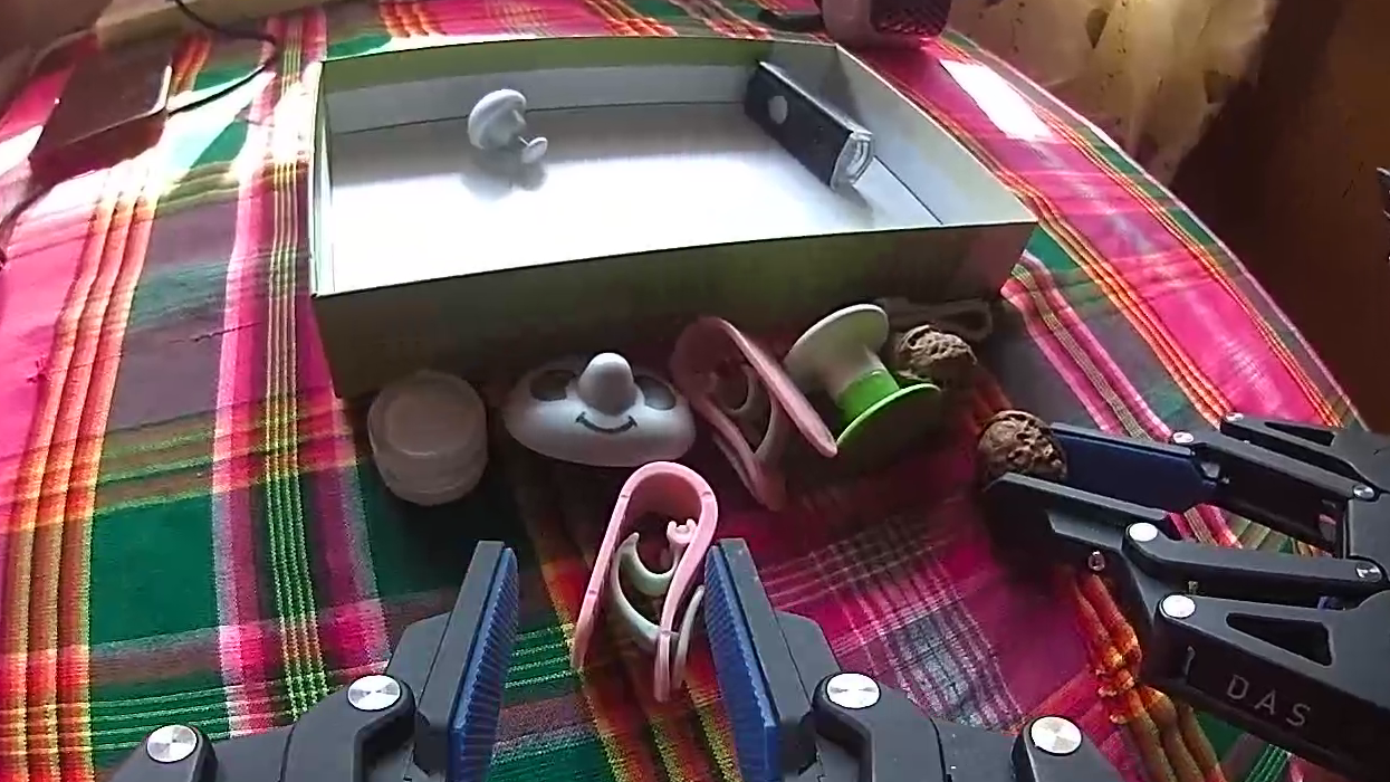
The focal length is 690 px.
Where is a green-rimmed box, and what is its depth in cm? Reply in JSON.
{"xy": [677, 275], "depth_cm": 17.7}
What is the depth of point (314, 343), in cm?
18.5
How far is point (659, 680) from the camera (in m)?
0.13
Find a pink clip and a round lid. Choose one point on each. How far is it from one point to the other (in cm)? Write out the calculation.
Pink clip: at (654, 565), depth ≈ 15.1 cm
Round lid: at (428, 431), depth ≈ 15.0 cm
Gap in the image plane ≈ 5.9 cm
Depth gap = 15.1 - 15.0 = 0.1 cm
Distance = √(gap in the image plane² + depth gap²) = √(5.9² + 0.1²) = 5.9 cm
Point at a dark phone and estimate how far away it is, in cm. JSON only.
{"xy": [107, 113], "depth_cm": 24.8}
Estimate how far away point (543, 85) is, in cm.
27.3
